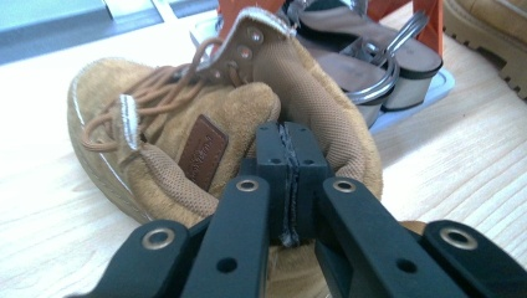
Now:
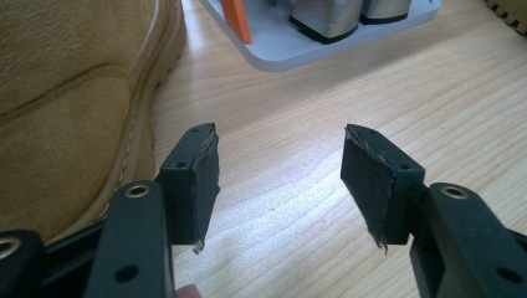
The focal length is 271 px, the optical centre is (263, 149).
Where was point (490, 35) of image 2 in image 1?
[503, 112]
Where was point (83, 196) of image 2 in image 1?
out of view
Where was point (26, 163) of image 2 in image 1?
out of view
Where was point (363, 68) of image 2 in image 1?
[383, 161]
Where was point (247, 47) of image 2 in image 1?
hidden
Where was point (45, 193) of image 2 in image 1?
out of view
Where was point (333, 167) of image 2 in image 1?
hidden
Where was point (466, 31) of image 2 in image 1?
[480, 109]
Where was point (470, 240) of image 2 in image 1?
on the gripper
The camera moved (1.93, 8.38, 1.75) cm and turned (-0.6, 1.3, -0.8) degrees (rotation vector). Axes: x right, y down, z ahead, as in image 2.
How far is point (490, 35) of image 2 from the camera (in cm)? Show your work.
In image 1: (503, 112)
Lens distortion: small
Without the rotation = (503, 112) rotated by (0.6, -1.3, 0.8) degrees = (493, 113)
Shift in y = 113 - 35 = 78 px
Pixels from centre = 113 - 149 = -36 px
Depth = (focal length · move down - pixels from centre · move ahead) / shift = (271 · 8.38 - (-36) · 1.75) / 78 = (2270.98 - (-63)) / 78 = 2333.98 / 78 = 29.9 cm
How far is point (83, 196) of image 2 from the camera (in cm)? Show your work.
In image 1: out of view, so can't triangulate
Estimated depth ≈ 10.3 cm
